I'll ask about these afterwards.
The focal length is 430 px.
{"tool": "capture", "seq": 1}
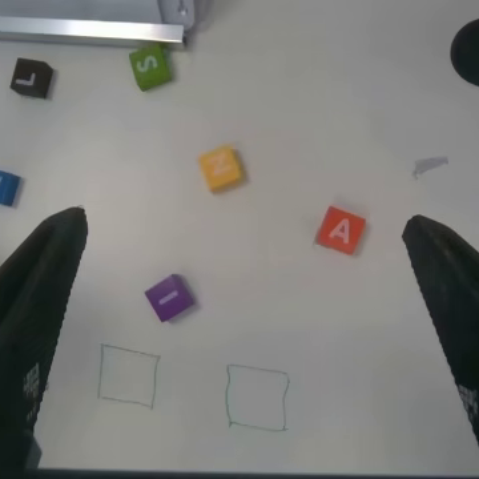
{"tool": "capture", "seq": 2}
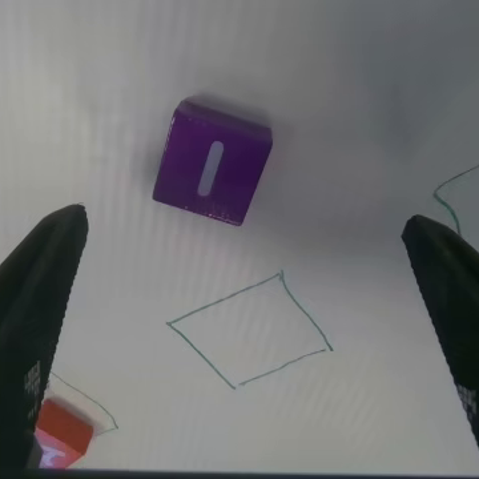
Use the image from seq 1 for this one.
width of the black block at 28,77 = 3.4 cm
